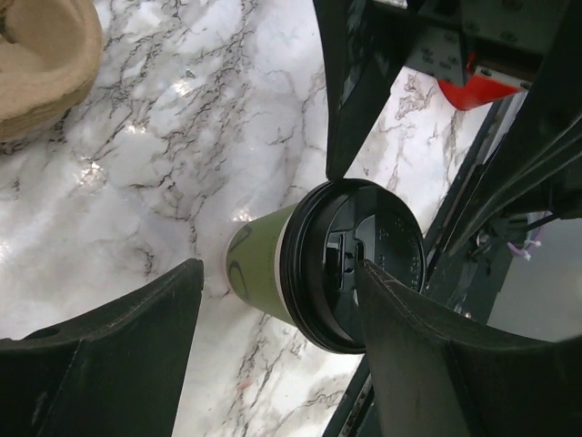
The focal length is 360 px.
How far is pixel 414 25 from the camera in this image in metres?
0.16

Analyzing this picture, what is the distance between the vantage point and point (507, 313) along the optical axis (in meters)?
0.48

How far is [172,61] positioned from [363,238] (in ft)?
0.62

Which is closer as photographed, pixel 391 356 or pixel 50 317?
pixel 391 356

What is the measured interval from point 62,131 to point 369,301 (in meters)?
0.20

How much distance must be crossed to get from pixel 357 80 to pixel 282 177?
0.13 m

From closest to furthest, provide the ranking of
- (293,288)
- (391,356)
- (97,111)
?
(391,356) → (293,288) → (97,111)

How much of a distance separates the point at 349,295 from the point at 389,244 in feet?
0.12

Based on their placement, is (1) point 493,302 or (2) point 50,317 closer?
(2) point 50,317

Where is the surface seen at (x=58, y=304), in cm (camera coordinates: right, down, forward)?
(-13.5, 4.7, 20.3)

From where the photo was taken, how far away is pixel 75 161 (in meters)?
0.21

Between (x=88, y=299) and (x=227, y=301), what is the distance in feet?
0.30

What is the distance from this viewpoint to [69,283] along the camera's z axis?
20.7cm

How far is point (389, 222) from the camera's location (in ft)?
0.60

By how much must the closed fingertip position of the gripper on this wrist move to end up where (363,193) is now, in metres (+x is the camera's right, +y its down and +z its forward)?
(0.040, -0.033, 0.024)

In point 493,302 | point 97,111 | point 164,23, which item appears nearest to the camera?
point 97,111

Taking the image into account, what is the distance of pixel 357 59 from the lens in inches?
6.77

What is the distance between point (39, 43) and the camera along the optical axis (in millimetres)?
174

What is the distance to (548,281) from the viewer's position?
559mm

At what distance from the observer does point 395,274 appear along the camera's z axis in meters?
0.18

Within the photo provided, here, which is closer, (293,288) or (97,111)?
(293,288)

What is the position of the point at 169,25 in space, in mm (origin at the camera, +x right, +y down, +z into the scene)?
(-89, -141, 253)

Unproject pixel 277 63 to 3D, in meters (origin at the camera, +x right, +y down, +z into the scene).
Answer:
(-0.013, -0.136, 0.304)

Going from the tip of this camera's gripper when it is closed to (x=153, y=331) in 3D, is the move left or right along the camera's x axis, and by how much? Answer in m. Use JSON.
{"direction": "left", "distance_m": 0.032}

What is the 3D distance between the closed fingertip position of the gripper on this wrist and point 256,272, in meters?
0.05

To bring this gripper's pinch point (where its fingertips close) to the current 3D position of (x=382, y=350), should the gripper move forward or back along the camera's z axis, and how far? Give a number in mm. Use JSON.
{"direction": "back", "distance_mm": 42}

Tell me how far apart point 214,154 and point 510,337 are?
232 mm
